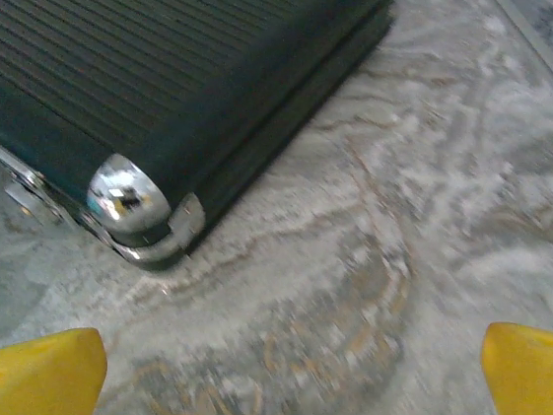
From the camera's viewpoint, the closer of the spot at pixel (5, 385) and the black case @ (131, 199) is the spot at pixel (5, 385).
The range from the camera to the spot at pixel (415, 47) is 24 centimetres.
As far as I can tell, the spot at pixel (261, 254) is 16 centimetres from the camera.
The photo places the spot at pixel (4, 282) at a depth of 15 centimetres.
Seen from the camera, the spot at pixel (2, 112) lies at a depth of 12 centimetres.
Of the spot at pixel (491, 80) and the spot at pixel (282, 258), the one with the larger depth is the spot at pixel (491, 80).
